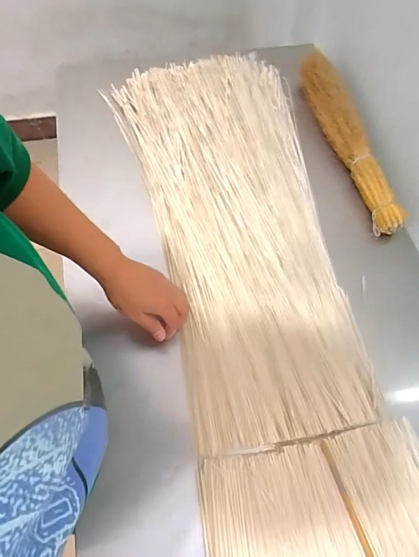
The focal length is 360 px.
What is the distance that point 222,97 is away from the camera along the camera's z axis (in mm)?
686

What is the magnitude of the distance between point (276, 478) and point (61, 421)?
36.6 centimetres

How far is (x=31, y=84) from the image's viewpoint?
1.41 m

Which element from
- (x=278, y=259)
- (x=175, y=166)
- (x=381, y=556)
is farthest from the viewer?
(x=175, y=166)

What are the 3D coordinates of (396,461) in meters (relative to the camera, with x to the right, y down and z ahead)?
(0.250, 0.244, 0.480)

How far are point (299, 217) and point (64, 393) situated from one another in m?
0.50

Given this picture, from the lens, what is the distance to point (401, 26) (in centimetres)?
126.1

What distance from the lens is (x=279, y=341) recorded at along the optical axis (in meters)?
0.53

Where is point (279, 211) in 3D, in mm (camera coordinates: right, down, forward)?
(118, -114, 607)

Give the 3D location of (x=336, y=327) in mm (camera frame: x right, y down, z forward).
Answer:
(191, 73, 537)

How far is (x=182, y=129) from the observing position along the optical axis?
0.68 meters

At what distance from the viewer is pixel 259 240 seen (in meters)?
0.59

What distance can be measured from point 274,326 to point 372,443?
0.661 feet

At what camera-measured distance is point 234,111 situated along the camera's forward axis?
0.67 m

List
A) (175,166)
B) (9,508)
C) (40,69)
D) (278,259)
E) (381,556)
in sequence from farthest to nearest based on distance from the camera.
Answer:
(40,69), (175,166), (278,259), (381,556), (9,508)

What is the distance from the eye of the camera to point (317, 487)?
467 millimetres

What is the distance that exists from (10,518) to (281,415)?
387mm

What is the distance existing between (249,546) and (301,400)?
0.19 metres

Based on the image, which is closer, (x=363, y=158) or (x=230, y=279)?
(x=230, y=279)

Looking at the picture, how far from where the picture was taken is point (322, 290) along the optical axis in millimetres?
563

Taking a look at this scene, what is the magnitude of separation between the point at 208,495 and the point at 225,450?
0.180 feet

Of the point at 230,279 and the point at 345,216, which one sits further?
the point at 345,216

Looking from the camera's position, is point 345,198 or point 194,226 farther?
point 345,198
